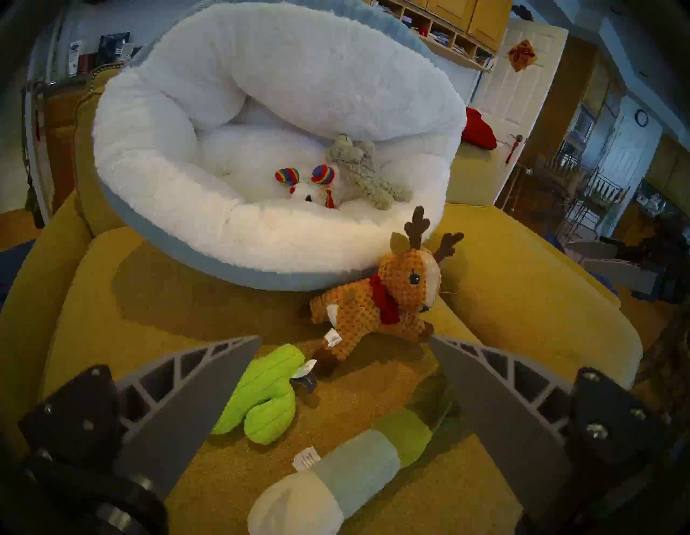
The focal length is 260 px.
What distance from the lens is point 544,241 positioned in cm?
87.0

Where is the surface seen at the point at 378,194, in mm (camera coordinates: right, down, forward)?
(46, -99, 344)

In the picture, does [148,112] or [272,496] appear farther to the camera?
[148,112]

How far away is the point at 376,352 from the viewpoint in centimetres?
30.1

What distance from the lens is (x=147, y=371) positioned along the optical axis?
0.07 m

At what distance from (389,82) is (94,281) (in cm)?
47.1

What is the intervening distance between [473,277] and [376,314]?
31.0cm

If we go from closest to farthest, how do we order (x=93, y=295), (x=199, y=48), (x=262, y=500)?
1. (x=262, y=500)
2. (x=199, y=48)
3. (x=93, y=295)

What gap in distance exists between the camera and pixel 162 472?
5.6cm

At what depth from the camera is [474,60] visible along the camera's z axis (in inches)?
76.13

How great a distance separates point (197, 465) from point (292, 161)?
42.1 centimetres

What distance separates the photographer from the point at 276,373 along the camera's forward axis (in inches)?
8.86

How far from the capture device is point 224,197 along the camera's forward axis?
266 mm

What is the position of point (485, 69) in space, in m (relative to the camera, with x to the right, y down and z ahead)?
(1.266, -1.786, 2.016)

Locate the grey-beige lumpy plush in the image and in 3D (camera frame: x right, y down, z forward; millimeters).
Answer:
(360, 168), at (23, -138, 354)

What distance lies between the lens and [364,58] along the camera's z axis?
0.903ft

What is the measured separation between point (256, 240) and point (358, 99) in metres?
0.23

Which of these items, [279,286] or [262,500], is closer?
[262,500]
